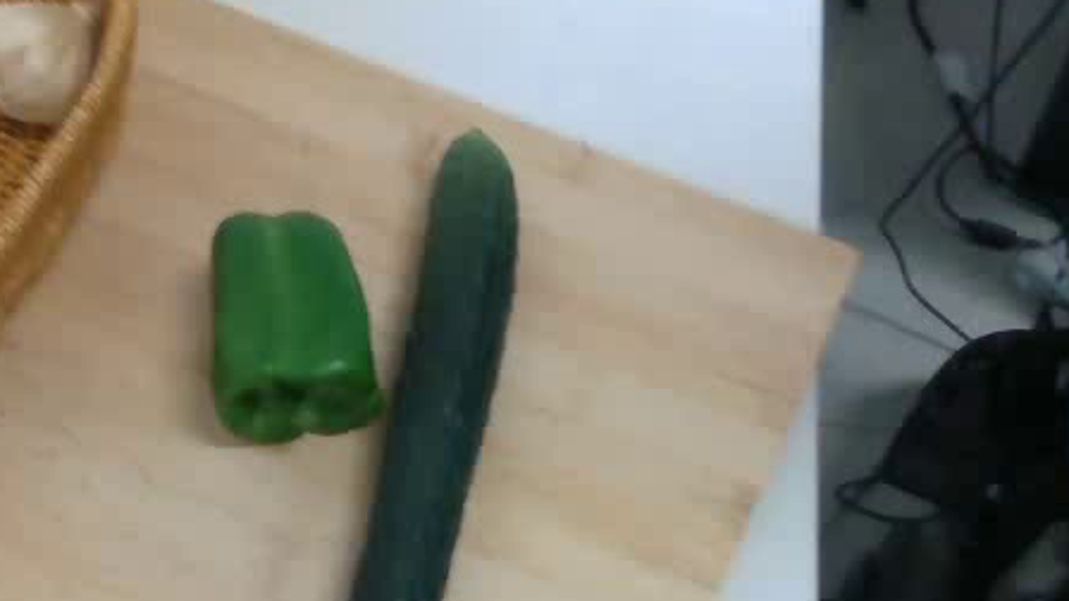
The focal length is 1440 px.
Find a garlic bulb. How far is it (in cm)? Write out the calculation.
Pixel: (34, 51)
Edge pixels: (13, 1), (13, 120)
Apparent span = 120 - 1 = 119 px
Real span ~ 4.7 cm
Distance = focal length * real span / apparent span = 1440 * 4.7 / 119 = 56.9 cm
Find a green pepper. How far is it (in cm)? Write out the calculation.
Pixel: (294, 323)
Edge pixels: (268, 215), (304, 434)
Apparent span = sqrt((304 - 268)**2 + (434 - 215)**2) = 222 px
Real span ~ 8.5 cm
Distance = focal length * real span / apparent span = 1440 * 8.5 / 222 = 55.1 cm
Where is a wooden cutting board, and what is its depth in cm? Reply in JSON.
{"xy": [635, 409], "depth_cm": 58.8}
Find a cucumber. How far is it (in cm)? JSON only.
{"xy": [433, 468], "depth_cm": 54.1}
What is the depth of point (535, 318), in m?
0.602
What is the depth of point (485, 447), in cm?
58.1
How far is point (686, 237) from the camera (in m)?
0.616
